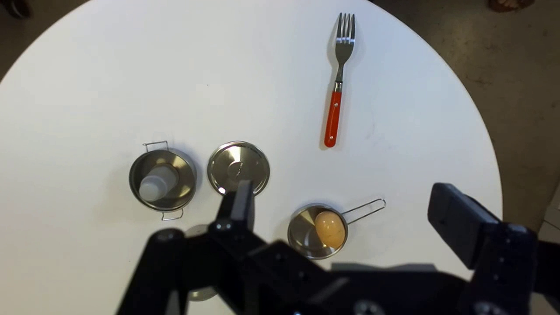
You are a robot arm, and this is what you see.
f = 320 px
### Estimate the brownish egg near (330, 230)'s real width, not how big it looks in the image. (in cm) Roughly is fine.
5 cm

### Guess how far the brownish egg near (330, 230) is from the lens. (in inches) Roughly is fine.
20 in

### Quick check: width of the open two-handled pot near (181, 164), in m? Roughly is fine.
0.10 m

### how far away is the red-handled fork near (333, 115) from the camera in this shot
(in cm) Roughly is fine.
48 cm

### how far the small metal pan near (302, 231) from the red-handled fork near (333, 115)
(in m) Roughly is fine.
0.19 m

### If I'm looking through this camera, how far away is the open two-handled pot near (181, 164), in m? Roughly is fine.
0.49 m

